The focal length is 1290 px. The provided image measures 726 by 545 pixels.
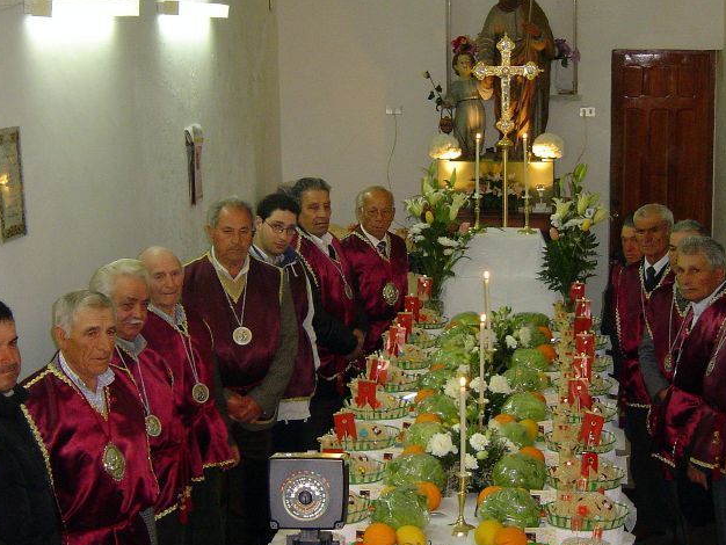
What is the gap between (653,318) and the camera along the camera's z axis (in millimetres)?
6586

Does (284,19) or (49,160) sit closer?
(49,160)

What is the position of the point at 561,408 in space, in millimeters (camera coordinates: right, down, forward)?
(881, 604, 5709)

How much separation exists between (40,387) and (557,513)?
1.88 metres

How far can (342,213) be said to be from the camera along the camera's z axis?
42.5 feet

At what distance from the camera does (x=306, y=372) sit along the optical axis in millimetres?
6879

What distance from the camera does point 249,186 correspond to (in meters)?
11.1

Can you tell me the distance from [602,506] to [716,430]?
118 centimetres

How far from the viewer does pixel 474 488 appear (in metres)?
5.05

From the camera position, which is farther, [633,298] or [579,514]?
[633,298]

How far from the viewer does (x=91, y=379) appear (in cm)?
464

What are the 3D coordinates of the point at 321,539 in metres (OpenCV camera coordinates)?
(-0.10, 0.67, 3.26)

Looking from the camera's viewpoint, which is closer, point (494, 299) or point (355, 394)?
point (355, 394)

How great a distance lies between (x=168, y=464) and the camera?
5.20 metres

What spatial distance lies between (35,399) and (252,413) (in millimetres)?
1898

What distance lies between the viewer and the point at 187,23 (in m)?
8.98

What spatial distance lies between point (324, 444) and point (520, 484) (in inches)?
36.3

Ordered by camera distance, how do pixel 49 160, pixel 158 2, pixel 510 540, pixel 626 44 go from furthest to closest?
pixel 626 44
pixel 158 2
pixel 49 160
pixel 510 540

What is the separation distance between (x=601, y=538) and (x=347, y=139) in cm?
873

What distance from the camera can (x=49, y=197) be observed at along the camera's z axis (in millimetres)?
6081

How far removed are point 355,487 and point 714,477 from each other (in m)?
1.65

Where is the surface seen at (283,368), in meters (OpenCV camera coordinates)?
(-0.40, 0.48, 6.46)

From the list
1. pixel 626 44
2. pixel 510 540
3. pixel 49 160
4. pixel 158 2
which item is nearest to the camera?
pixel 510 540
